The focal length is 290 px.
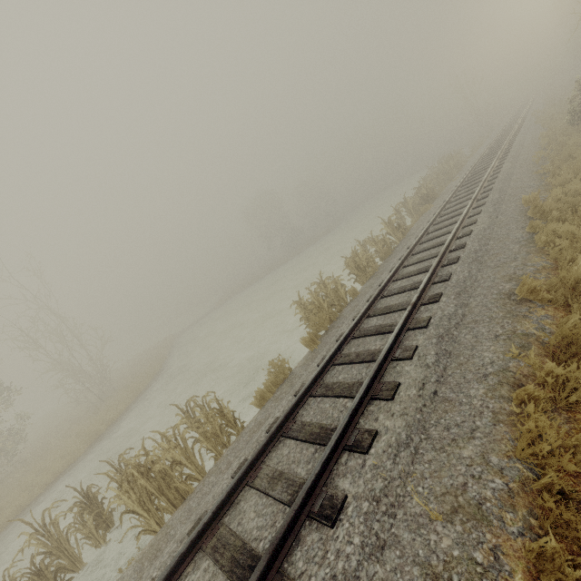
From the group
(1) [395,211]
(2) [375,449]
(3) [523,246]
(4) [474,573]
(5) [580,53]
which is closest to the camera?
(4) [474,573]

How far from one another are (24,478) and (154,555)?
1566 cm

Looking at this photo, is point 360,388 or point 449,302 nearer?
point 360,388

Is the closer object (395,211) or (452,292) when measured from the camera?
(452,292)

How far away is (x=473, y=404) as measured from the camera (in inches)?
156

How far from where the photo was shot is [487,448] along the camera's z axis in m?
3.37

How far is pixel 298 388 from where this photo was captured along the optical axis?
6.80 m

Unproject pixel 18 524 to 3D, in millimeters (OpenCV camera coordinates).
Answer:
(-10917, 9386, 11664)

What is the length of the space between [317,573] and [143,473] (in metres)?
4.82

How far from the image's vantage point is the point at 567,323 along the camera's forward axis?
4359 millimetres

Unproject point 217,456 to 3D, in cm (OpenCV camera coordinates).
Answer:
(-186, 421, 739)

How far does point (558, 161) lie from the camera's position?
11.8 metres

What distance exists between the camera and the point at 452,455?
351cm

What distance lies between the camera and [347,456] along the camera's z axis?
421 cm

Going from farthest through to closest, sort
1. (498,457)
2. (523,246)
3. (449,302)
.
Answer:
(523,246) → (449,302) → (498,457)

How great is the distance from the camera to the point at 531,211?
27.3ft

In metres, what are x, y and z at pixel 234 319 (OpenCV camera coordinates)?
(-5.25, 2.69, 27.30)

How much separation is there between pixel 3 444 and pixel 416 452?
2573cm

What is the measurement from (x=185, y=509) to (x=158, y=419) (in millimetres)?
9327

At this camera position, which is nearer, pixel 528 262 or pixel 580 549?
pixel 580 549

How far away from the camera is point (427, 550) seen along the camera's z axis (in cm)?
283

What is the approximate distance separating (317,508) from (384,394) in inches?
77.8
